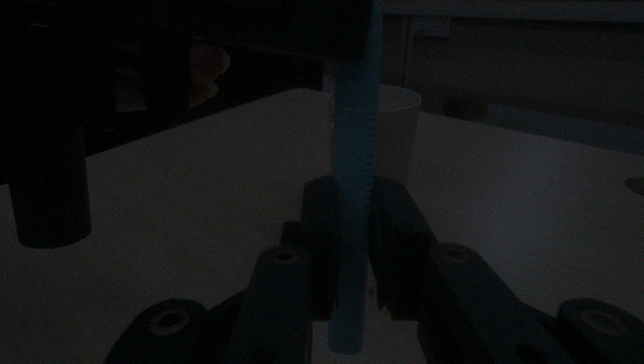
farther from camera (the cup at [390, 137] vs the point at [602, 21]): point at [602, 21]
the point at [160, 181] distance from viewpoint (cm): 35.3
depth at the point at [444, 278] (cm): 6.1
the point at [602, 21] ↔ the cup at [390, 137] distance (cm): 136.6
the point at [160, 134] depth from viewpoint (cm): 46.2
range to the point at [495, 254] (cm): 24.7
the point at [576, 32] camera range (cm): 117.1
